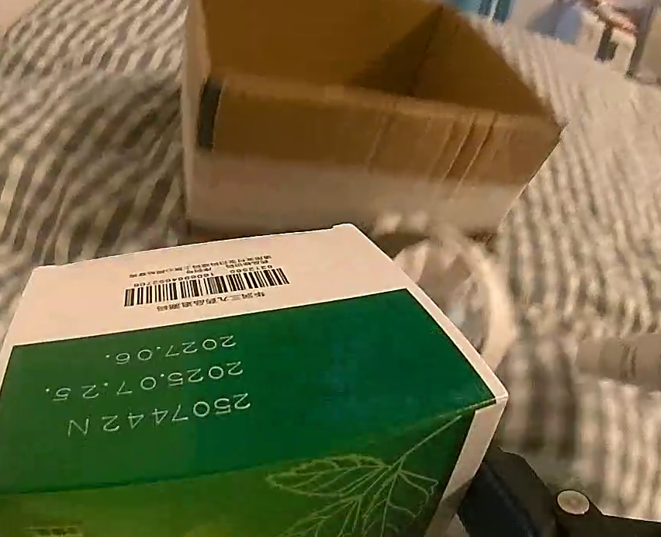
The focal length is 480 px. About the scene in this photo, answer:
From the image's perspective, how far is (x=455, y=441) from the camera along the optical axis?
82 millimetres

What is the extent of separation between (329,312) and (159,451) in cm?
4.6

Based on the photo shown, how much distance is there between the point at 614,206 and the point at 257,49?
1.124ft

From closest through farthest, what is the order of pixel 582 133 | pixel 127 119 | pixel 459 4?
pixel 127 119 < pixel 582 133 < pixel 459 4

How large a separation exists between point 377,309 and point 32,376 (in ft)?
0.236

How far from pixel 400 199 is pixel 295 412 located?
0.199 meters

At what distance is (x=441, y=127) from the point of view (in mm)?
227

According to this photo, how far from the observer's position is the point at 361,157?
230 millimetres

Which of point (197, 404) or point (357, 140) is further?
point (357, 140)

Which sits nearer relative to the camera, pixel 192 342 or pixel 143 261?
pixel 192 342

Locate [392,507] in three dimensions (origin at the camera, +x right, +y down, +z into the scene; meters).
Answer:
(0.014, 0.047, 0.086)

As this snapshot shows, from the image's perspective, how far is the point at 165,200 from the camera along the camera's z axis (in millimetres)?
281

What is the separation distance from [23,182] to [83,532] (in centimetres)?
28.7

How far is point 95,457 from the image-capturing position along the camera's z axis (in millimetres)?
64

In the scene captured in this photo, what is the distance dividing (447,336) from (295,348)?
3.1 centimetres

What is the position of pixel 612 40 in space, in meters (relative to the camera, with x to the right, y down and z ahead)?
(1.145, -0.856, 1.473)

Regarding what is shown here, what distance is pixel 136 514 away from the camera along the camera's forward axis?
0.065 meters

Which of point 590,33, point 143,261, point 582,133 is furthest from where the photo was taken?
point 590,33

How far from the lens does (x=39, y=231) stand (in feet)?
0.863

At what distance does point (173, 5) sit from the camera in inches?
20.14

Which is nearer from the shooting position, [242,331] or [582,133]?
[242,331]

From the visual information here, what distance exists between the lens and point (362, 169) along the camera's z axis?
0.777 ft

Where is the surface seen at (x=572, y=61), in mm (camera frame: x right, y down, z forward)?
(352, -281, 565)
